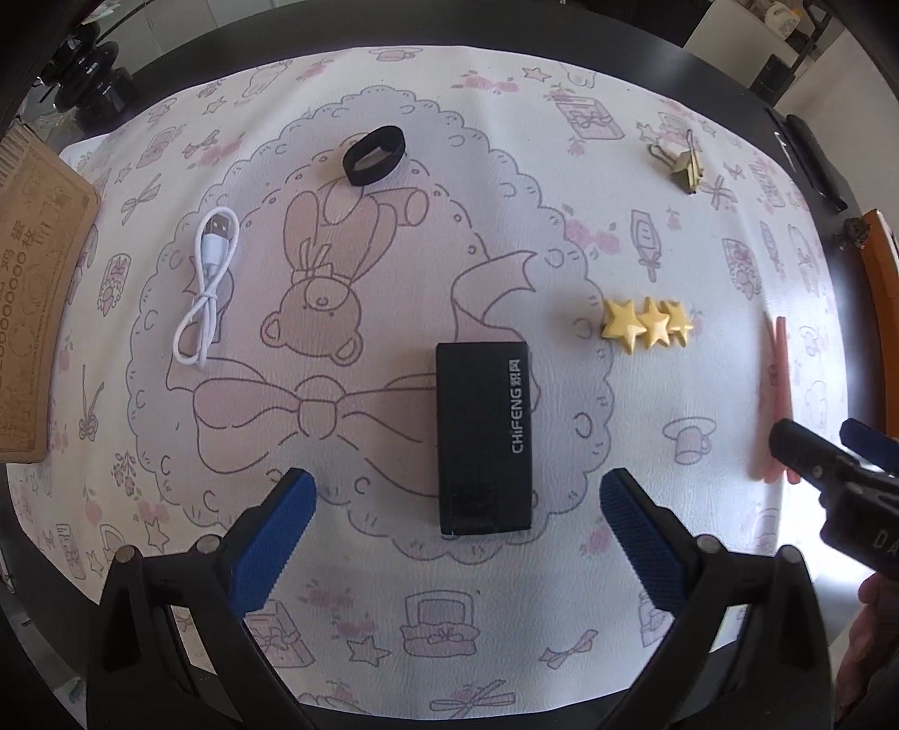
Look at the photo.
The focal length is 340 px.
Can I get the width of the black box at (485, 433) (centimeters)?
I'd say 3.2 centimeters.
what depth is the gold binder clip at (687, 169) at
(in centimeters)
Close to 14.0 centimeters.
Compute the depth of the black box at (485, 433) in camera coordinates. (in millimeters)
The camera is 112 millimeters from the black box at (485, 433).
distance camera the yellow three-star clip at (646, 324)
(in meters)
It's about 0.127 meters away.
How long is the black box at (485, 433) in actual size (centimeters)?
About 6.6 centimeters, I think.
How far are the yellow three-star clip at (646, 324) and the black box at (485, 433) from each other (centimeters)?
Around 8.2 centimeters.
